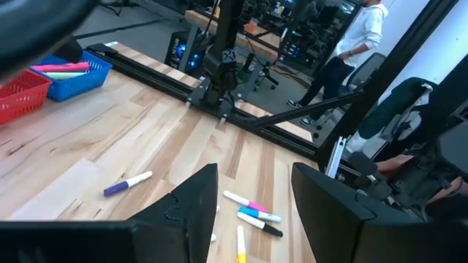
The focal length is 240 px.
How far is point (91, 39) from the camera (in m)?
2.700
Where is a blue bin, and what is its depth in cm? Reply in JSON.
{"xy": [66, 88], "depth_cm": 46.7}
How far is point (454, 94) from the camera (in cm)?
212.4
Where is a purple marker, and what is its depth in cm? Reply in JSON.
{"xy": [135, 180], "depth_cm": 39.3}
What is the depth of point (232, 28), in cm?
53.4
